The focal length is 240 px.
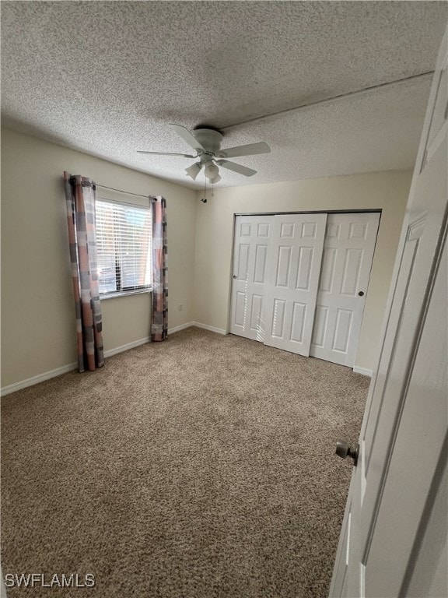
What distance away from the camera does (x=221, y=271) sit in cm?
392

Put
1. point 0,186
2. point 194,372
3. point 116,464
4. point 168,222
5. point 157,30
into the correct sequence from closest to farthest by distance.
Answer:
point 157,30 < point 116,464 < point 0,186 < point 194,372 < point 168,222

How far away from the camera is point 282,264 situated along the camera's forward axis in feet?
11.0

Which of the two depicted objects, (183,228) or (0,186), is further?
(183,228)

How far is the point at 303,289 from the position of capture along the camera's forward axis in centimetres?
324

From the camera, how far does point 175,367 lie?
2.90 m

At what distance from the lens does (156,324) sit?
353 cm

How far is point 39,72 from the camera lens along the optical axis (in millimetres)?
1317

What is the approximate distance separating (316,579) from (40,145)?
3.59 metres

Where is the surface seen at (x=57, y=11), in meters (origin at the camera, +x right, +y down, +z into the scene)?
(-0.67, -1.15, 0.96)

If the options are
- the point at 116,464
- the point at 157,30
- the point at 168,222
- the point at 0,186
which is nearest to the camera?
the point at 157,30

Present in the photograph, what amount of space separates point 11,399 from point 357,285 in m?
3.77

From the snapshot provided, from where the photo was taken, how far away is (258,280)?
3.64 meters

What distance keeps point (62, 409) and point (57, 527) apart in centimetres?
102

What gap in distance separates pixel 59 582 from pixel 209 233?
3728 mm

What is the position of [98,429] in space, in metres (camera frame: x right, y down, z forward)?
(-0.99, 1.03, 1.90)

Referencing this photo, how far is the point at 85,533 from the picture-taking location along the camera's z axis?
48.2 inches

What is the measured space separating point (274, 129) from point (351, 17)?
91cm

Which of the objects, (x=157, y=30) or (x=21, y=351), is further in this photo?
(x=21, y=351)

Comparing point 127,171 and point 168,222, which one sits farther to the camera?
point 168,222

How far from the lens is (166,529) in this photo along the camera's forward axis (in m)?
1.26

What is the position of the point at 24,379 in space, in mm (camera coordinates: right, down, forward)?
(-1958, 790, 2354)

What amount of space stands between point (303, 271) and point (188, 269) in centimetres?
191
